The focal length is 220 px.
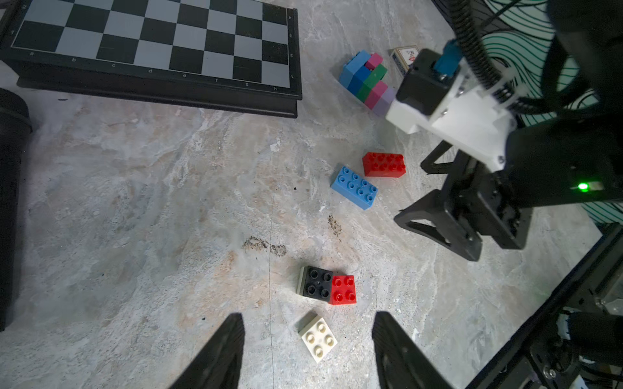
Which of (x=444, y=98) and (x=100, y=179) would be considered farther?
(x=100, y=179)

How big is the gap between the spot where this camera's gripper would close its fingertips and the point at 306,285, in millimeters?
160

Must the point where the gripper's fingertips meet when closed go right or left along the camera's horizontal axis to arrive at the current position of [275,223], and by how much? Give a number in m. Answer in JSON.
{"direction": "left", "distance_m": 0.044}

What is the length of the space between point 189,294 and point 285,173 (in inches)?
7.38

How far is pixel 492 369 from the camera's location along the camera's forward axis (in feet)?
0.997

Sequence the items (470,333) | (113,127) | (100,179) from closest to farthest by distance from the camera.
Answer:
1. (100,179)
2. (113,127)
3. (470,333)

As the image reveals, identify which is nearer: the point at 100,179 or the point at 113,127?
the point at 100,179

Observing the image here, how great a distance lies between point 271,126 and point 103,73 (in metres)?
0.211

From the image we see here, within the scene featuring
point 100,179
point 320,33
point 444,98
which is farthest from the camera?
point 320,33

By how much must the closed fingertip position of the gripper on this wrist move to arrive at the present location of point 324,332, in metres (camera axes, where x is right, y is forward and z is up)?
(0.020, 0.154, -0.093)

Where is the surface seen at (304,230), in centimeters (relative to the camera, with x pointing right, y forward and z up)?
(-0.5, 30.4, -4.2)

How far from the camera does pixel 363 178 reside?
0.355m

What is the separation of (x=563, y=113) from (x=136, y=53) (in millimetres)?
431

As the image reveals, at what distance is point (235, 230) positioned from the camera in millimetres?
283

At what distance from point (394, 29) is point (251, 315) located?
0.609 metres

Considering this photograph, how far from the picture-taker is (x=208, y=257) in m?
0.266

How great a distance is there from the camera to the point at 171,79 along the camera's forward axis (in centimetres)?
28.4

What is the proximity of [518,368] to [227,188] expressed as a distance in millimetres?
478

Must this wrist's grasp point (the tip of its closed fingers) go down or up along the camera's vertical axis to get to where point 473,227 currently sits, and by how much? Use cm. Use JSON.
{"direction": "up", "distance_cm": 2.8}

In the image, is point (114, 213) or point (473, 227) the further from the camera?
point (114, 213)

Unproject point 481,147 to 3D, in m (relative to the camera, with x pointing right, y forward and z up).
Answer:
(0.130, 0.162, 0.035)

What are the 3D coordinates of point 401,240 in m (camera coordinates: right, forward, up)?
(0.143, 0.334, -0.061)

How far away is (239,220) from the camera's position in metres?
0.288

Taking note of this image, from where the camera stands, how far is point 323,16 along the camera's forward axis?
0.457 m

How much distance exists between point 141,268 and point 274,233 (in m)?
0.153

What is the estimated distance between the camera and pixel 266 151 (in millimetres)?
329

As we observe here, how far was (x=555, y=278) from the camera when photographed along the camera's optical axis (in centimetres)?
38.6
